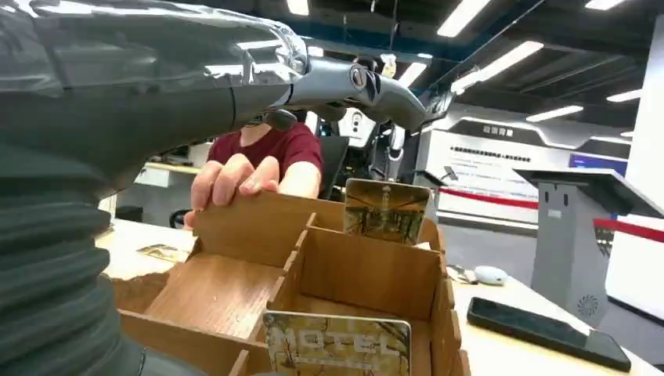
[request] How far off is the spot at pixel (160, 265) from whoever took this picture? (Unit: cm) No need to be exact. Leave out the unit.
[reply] 46
